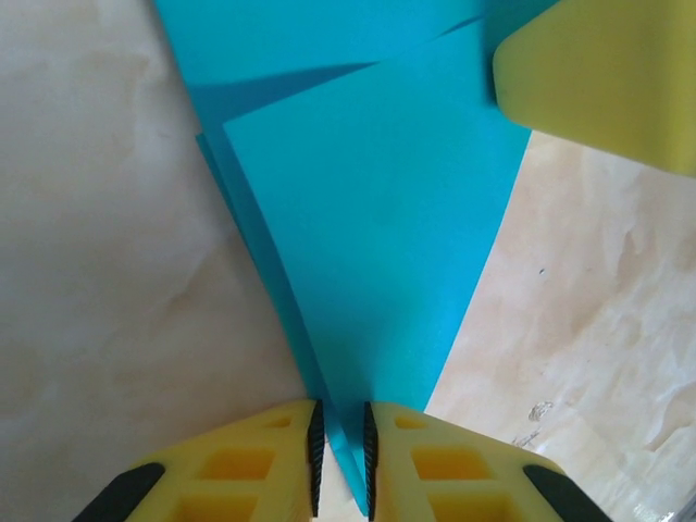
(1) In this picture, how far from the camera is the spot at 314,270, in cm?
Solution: It's 8.4 centimeters away.
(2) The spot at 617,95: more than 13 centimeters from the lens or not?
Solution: nope
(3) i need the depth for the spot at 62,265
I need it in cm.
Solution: I'd say 6.4 centimeters.
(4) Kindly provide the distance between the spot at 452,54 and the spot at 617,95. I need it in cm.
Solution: About 3.1 centimeters, straight-line.
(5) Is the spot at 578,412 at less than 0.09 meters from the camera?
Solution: nope
